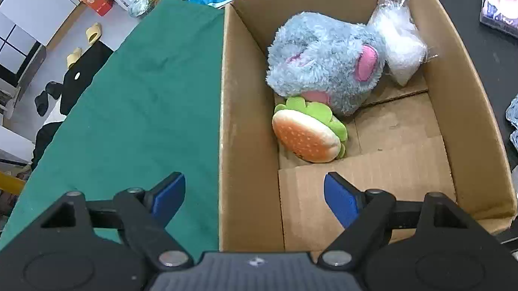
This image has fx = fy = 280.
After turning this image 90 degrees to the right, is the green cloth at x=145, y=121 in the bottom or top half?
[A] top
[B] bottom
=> [A] top
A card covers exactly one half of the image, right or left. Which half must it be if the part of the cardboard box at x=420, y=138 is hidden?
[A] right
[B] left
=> [A] right
